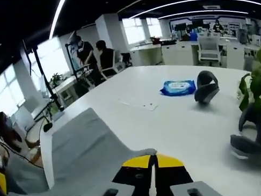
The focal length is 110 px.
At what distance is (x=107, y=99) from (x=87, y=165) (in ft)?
1.544

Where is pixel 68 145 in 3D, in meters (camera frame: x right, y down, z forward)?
(-0.305, 0.214, 0.443)

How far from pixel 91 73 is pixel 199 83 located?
8.005ft

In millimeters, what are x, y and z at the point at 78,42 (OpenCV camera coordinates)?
(-976, -993, 1737)

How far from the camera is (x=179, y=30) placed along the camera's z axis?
15.874ft

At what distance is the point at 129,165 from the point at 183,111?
38.7 cm

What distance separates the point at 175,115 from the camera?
407 mm

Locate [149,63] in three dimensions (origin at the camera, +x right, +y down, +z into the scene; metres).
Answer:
(0.629, -1.193, 3.765)

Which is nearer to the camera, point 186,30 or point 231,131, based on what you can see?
point 231,131

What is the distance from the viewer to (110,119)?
0.527 meters

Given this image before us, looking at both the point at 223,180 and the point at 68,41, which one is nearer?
the point at 223,180

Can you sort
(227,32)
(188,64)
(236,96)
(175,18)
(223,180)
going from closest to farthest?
(223,180) → (236,96) → (188,64) → (227,32) → (175,18)

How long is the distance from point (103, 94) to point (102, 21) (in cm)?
441.0

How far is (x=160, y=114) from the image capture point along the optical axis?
445 mm

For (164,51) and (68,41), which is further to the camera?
(164,51)

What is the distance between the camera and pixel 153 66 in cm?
108.1

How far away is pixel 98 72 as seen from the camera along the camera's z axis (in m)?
2.522

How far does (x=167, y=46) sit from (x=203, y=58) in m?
0.917

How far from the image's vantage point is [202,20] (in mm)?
4138

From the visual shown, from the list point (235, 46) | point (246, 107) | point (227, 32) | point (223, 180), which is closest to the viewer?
point (223, 180)

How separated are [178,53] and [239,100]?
243.8 cm

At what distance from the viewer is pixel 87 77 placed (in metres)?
2.482

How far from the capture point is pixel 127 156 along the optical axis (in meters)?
0.322
